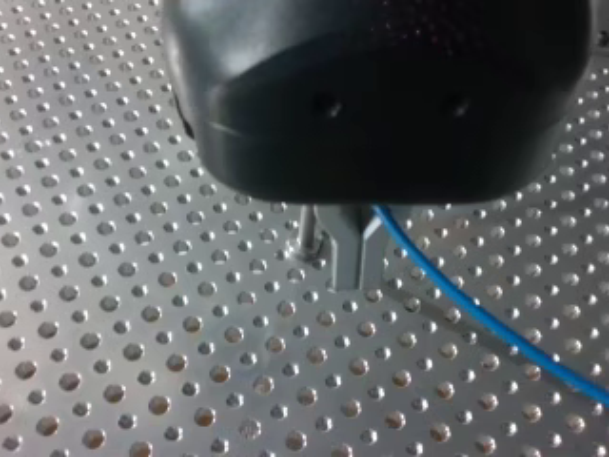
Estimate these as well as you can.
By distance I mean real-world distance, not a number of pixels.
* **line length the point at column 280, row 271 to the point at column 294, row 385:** 6.0 cm.
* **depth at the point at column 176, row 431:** 24.3 cm.
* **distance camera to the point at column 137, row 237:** 29.8 cm.
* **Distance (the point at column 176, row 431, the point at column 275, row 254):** 9.9 cm.
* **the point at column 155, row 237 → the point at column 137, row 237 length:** 0.9 cm.
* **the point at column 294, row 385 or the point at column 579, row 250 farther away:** The point at column 579, row 250.
